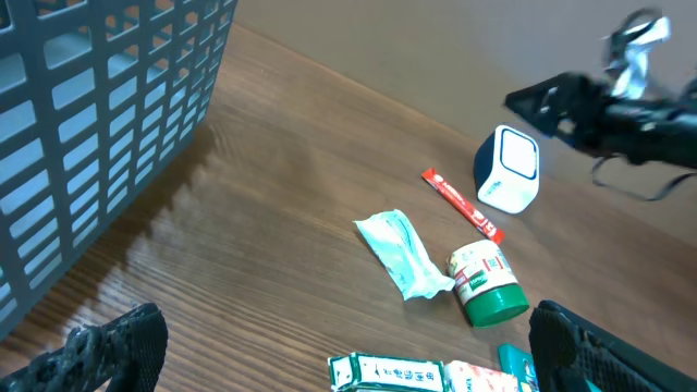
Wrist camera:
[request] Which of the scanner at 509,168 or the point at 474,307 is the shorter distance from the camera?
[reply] the point at 474,307
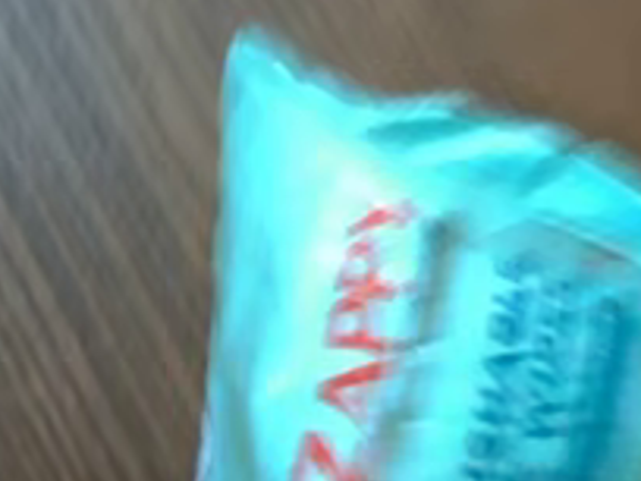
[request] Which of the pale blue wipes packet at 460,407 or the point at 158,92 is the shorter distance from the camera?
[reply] the pale blue wipes packet at 460,407
